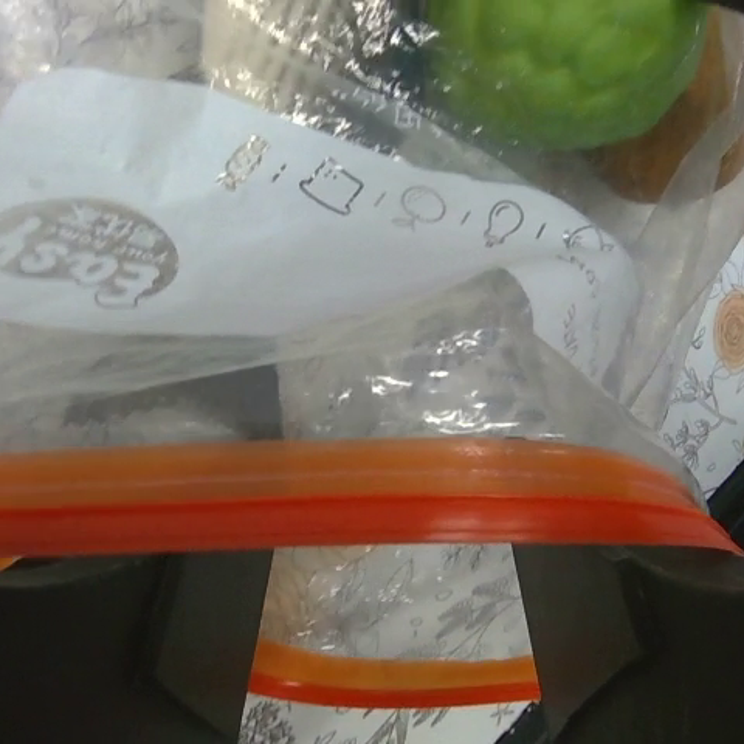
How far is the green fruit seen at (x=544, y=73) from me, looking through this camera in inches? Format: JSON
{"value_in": 6.2}

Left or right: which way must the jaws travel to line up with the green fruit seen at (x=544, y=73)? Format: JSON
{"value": "right"}

